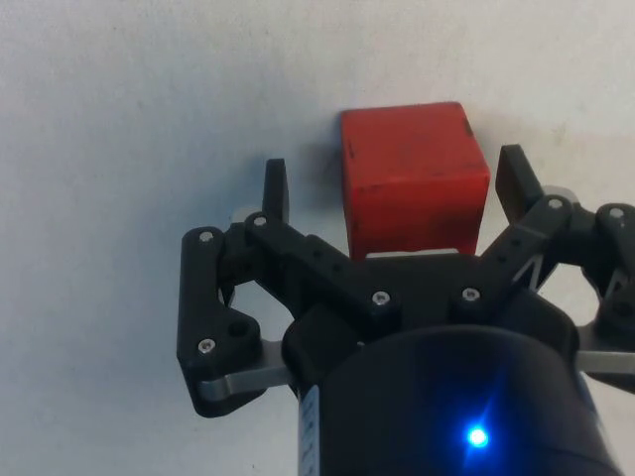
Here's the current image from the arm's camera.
What's the distance to the spot at pixel (11,242) from the camera position?
approx. 29.3 cm
What is the depth value of the spot at pixel (73,279)?
approx. 31.3 cm
From this vantage point, how far off is the spot at pixel (202,61)?
approx. 23.3 cm
